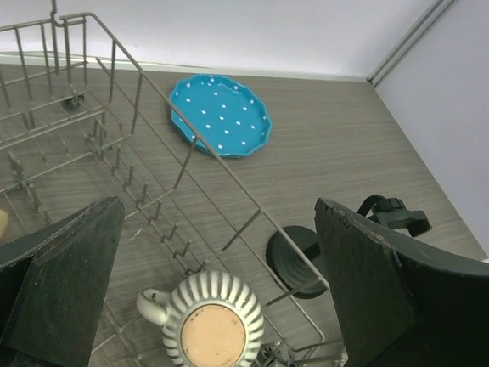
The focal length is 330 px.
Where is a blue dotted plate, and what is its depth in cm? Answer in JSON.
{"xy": [220, 107], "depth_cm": 63.9}
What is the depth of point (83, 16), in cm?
42.5
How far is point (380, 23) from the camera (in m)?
0.78
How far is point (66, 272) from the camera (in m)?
0.10
